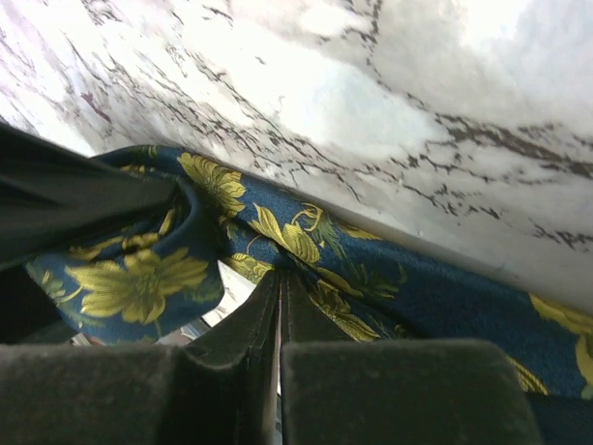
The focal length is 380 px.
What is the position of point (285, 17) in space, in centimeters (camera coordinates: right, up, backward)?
(-0.2, 4.4, -8.2)

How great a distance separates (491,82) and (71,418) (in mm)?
70

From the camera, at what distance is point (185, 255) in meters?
0.14

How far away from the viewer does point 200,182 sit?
15.1cm

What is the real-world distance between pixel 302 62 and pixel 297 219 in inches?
1.85

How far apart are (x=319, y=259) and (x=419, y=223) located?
3.6cm

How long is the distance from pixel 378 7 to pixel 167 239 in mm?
100

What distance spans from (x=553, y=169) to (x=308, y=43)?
0.177 feet

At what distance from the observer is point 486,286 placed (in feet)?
0.28

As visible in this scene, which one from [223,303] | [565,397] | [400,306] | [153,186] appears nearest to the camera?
[565,397]

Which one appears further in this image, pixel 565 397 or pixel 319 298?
pixel 319 298

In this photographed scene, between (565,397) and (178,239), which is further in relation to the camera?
(178,239)

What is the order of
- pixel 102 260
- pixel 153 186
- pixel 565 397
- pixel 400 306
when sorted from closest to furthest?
pixel 565 397, pixel 400 306, pixel 102 260, pixel 153 186

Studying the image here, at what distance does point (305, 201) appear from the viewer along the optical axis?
0.388 feet

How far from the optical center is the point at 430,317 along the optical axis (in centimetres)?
9.8

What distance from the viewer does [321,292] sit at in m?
0.13

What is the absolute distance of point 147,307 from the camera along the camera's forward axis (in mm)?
135

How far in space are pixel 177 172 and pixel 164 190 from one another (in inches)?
0.46

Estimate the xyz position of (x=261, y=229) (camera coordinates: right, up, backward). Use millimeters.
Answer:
(-12, -3, -136)

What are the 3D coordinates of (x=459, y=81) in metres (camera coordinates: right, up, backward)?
(0.028, 0.024, -0.065)

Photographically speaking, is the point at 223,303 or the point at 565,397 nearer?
the point at 565,397

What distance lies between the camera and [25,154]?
0.15 metres

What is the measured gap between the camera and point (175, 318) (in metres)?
0.15
